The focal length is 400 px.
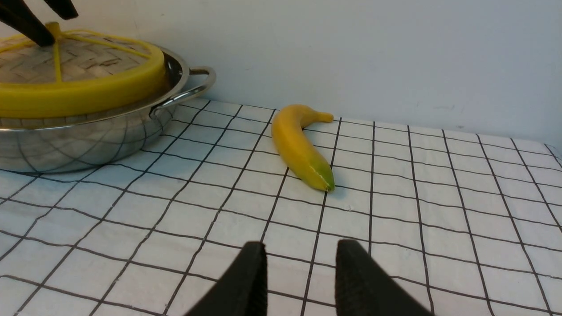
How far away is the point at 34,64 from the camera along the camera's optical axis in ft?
1.402

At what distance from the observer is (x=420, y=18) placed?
505mm

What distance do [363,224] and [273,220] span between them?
89mm

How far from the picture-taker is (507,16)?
486 mm

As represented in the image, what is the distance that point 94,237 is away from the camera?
36.2cm

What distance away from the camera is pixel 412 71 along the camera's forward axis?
545 millimetres

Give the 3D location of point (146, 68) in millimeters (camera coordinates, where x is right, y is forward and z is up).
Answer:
(-147, 449, 98)

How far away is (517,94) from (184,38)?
18.17 inches

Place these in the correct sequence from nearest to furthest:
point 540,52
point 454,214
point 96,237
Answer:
point 96,237 → point 454,214 → point 540,52

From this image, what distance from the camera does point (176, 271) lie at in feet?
1.087

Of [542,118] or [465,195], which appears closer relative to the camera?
[465,195]

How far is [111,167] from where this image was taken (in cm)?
45.6

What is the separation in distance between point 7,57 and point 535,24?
601 mm

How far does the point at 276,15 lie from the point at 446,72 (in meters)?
0.238

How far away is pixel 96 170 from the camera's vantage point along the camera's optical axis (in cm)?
45.1

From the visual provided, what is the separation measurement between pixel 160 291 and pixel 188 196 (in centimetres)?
12.1

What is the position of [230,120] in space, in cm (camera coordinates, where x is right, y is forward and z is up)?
(-7.2, 57.3, 5.3)

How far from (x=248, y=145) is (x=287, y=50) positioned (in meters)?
0.148

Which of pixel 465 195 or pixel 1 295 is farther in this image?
pixel 465 195

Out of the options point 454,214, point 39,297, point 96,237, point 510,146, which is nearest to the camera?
point 39,297

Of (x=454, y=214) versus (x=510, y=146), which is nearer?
(x=454, y=214)

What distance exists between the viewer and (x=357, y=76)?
56.2 centimetres

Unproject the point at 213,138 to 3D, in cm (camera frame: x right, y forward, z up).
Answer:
(-8.7, 52.4, 2.5)
